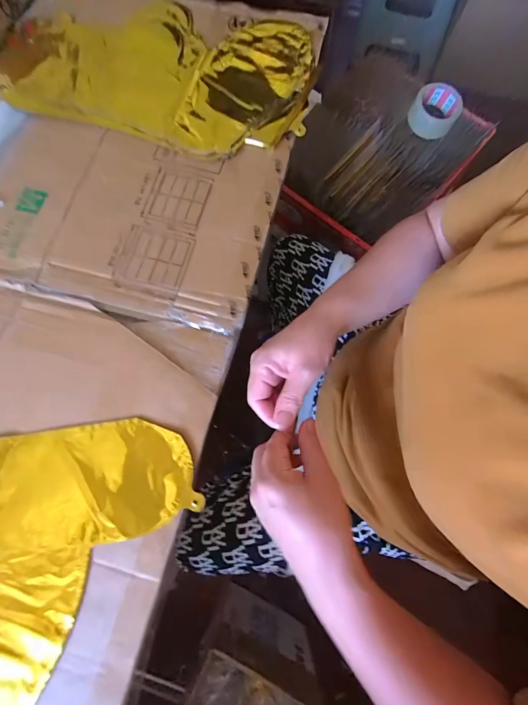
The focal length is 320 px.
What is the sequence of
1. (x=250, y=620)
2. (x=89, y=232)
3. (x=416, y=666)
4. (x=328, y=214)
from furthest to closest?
(x=250, y=620) → (x=328, y=214) → (x=89, y=232) → (x=416, y=666)

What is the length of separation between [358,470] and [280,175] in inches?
15.07

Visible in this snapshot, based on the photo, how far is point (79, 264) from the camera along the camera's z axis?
15.00 inches

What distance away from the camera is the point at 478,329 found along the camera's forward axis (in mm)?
224

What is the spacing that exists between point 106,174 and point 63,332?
8.45 inches

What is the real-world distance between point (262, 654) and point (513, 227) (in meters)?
0.91

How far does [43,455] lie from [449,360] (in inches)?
15.05

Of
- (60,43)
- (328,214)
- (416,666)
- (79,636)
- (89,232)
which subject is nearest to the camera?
(416,666)

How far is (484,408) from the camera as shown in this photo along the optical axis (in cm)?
20.8

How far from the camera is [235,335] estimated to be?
0.37 meters

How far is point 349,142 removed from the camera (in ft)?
2.58

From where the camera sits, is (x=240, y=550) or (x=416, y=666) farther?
(x=240, y=550)

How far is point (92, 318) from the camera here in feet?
1.19

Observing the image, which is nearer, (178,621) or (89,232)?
(89,232)

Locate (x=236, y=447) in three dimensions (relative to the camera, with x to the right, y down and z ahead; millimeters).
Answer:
(-95, 323, 1092)

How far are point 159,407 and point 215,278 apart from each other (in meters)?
0.16

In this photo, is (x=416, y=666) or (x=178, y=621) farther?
(x=178, y=621)

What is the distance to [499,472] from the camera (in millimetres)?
192

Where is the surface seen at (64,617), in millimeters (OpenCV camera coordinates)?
(-179, 238, 289)

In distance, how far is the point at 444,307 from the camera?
0.25 m

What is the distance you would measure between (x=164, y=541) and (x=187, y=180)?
411 mm

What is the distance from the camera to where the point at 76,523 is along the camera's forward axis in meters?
0.31

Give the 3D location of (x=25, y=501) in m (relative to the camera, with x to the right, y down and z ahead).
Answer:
(-0.232, 0.145, 0.313)
